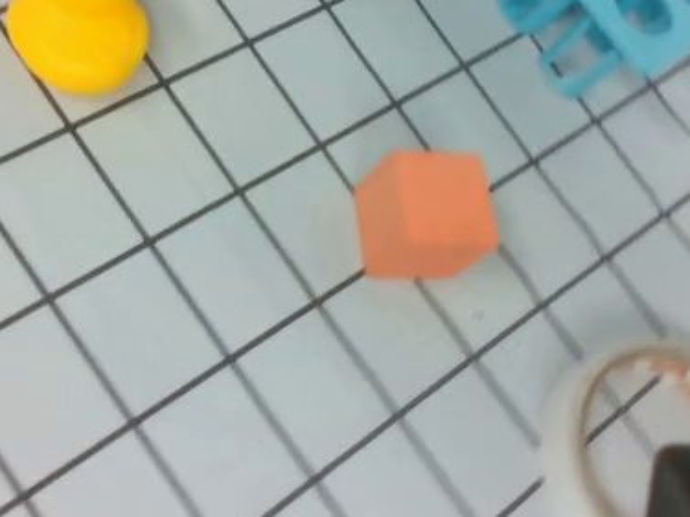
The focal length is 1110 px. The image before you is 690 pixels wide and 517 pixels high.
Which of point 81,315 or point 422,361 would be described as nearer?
point 81,315

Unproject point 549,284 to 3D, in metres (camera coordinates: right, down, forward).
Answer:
(0.081, 0.010, 0.449)

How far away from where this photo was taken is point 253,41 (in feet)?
1.409

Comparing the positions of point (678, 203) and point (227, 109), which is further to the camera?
point (678, 203)

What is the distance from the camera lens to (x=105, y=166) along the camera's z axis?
1.265 ft

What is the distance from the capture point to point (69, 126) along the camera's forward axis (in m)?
0.385

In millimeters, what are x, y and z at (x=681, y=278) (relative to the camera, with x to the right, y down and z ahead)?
(141, 8, 480)

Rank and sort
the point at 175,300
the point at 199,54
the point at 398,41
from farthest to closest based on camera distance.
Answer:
1. the point at 398,41
2. the point at 199,54
3. the point at 175,300

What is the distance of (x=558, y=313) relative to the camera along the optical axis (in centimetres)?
44.5

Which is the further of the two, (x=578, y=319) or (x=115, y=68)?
(x=578, y=319)

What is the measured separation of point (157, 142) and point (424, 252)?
104 mm

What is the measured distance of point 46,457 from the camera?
34.3 centimetres

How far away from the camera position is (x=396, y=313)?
41.4 centimetres

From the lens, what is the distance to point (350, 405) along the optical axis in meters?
0.392

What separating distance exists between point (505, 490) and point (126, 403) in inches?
5.55

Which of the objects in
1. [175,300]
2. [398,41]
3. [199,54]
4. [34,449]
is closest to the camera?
[34,449]

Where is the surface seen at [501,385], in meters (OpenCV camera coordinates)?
(0.058, 0.047, 0.422)

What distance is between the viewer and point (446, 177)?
1.303 feet

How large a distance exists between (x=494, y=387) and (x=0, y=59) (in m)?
0.215

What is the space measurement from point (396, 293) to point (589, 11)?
0.447 feet

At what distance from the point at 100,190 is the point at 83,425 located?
0.083m

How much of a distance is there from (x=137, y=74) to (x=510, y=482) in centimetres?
20.1

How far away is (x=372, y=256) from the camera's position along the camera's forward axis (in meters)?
0.408
